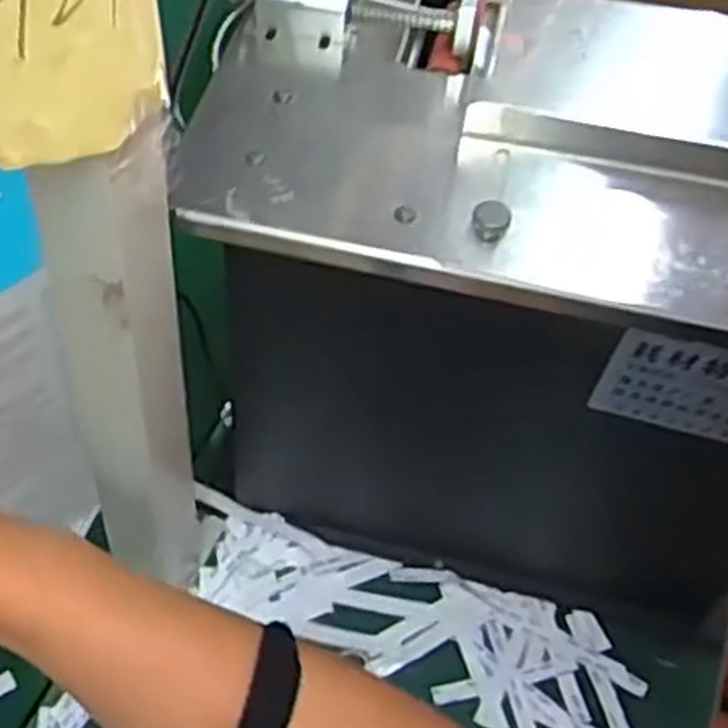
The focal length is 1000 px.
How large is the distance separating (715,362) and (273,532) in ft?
1.03

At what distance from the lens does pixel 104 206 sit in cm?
35.1

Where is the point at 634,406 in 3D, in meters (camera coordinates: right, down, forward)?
(0.125, 0.018, 0.482)

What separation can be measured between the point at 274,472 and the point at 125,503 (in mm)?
140

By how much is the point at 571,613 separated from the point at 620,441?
4.84 inches

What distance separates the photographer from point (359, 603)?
2.088 ft

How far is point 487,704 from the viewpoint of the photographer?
1.969ft

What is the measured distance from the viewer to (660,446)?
592 millimetres

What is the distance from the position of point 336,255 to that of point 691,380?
0.17 meters

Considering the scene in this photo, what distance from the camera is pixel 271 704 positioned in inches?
16.91

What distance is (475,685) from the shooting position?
606 millimetres

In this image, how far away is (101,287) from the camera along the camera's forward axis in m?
0.39

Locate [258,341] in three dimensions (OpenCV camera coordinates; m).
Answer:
(-0.064, -0.015, 0.601)

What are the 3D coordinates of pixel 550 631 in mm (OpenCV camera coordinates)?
(111, 161, 636)

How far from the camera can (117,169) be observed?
34.1cm

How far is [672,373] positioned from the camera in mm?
455

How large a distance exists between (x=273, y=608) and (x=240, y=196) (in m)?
0.30
